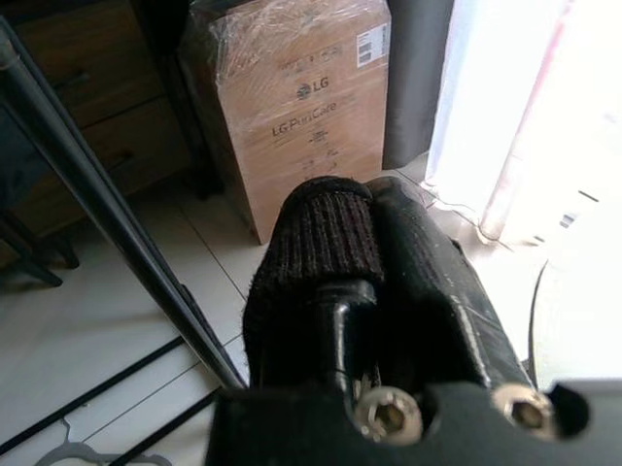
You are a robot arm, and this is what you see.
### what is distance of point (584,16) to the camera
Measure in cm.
Around 65.3 cm.

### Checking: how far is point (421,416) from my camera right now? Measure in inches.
It's roughly 2.5 in from the lens.

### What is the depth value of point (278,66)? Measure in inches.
Maybe 27.9 in.

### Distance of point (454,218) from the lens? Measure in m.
The depth is 0.997 m.

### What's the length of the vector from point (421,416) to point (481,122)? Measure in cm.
Just about 94.4 cm.

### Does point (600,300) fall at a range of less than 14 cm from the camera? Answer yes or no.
no

